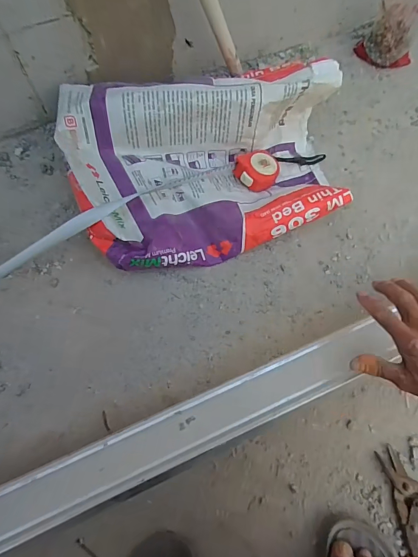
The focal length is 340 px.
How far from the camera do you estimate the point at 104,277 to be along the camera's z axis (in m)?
0.60

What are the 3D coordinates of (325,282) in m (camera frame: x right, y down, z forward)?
(0.216, 0.007, 0.621)

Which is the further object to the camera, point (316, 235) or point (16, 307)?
point (316, 235)

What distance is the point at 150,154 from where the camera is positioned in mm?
636

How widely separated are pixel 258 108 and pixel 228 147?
92mm

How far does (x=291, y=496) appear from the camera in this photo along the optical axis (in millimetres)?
503

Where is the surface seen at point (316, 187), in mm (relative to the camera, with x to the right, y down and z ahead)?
(199, -169, 621)

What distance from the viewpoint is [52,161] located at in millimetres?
671

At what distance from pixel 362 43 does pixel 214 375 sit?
817 mm

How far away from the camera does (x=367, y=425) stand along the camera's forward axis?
539 millimetres

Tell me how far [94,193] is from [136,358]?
0.28 meters

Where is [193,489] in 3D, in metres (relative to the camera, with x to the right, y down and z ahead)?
(-0.024, 0.316, 0.502)

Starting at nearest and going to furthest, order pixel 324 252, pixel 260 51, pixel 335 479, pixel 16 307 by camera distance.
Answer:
pixel 335 479, pixel 16 307, pixel 324 252, pixel 260 51

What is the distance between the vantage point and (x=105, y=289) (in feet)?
1.96

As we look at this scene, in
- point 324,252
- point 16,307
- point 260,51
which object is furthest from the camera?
point 260,51

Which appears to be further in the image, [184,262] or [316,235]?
[316,235]

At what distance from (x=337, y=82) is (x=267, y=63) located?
0.24m

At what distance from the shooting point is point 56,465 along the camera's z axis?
42.6cm

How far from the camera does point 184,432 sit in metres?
0.43

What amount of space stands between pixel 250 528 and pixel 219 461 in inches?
3.90

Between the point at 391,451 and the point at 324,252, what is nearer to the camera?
the point at 391,451

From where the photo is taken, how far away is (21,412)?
1.753 feet

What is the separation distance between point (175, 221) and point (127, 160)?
0.14 meters
